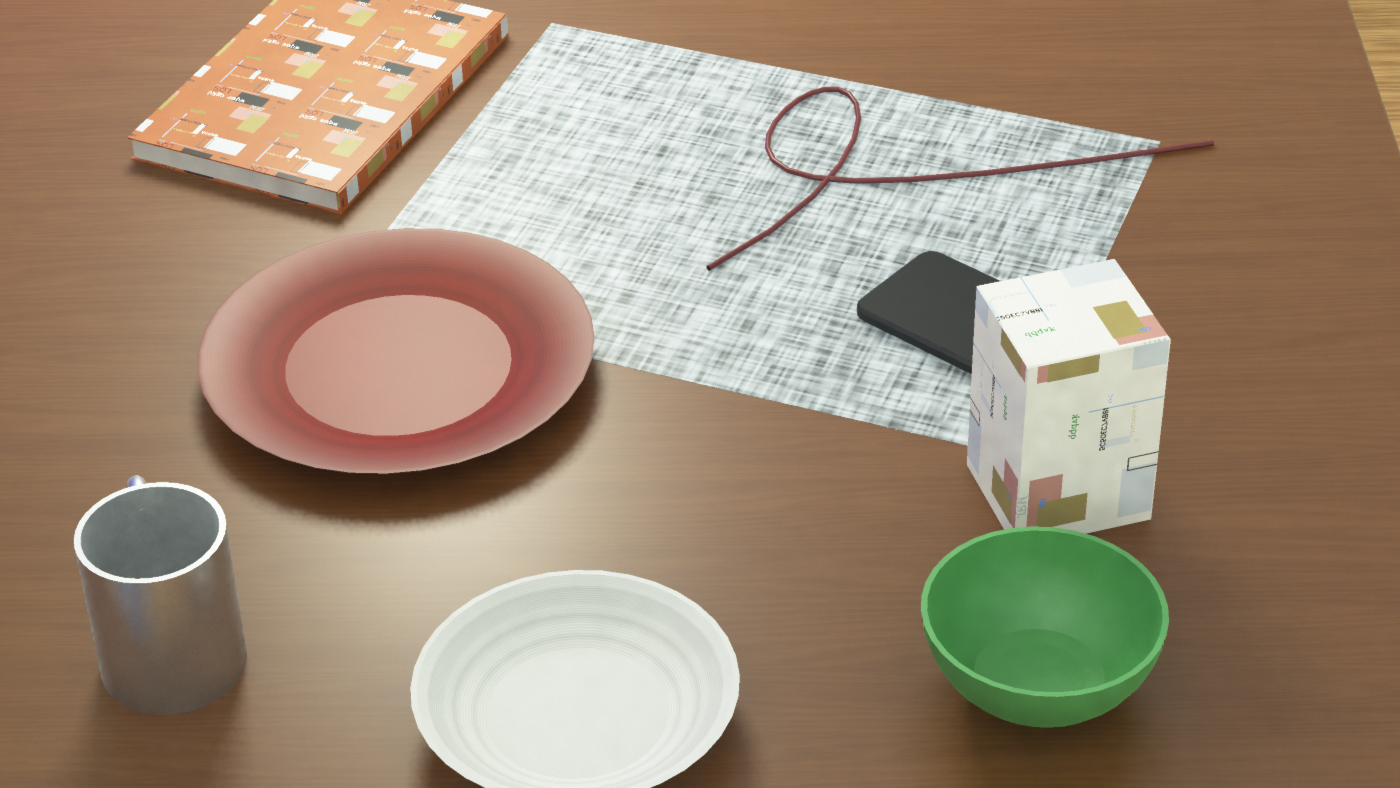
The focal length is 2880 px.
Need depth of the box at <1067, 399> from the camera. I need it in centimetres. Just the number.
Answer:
144
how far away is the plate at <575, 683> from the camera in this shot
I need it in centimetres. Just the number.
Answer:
142
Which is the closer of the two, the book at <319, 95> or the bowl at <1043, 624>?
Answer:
bowl
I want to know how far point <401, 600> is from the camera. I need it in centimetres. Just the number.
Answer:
147
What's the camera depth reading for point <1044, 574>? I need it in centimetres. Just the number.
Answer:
144
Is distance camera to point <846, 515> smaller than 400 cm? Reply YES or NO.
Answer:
YES
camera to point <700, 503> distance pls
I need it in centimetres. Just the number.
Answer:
153
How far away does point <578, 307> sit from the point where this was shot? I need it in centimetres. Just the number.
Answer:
163
